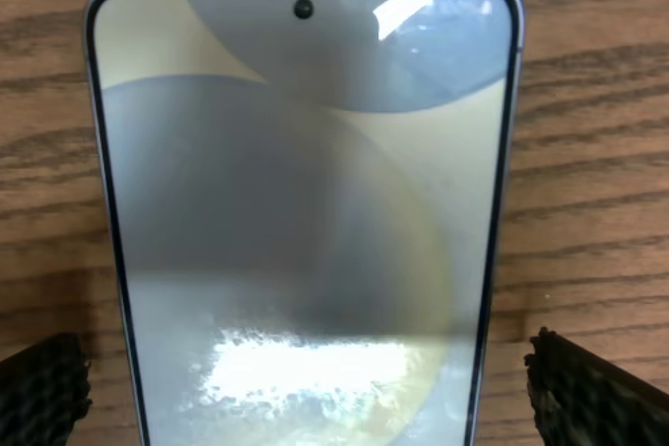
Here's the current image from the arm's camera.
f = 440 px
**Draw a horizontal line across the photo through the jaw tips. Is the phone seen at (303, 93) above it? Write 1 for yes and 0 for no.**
1

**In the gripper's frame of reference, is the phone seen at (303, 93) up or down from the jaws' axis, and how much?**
54 millimeters up

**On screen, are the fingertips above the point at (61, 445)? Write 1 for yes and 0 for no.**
1

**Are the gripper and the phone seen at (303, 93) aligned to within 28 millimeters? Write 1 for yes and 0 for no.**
0

